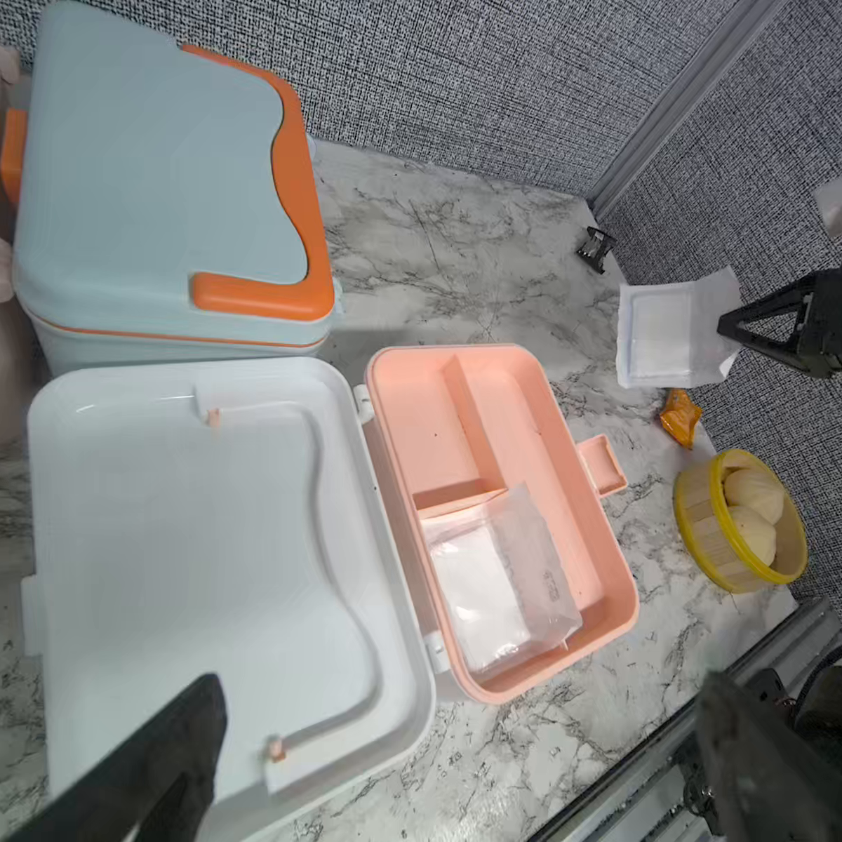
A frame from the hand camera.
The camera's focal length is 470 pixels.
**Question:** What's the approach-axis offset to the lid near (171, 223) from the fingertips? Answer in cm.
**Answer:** 20.9

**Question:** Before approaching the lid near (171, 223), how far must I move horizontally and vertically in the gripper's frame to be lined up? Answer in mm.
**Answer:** left: 149 / up: 66

